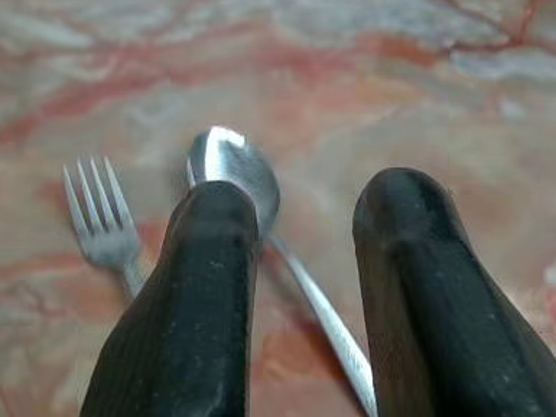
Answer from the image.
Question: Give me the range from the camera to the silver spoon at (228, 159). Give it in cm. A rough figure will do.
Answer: 26

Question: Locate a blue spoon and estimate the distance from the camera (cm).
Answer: Blue spoon not visible.

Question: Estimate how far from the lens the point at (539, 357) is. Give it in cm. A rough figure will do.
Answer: 6

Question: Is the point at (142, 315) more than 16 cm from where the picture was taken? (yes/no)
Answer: No.

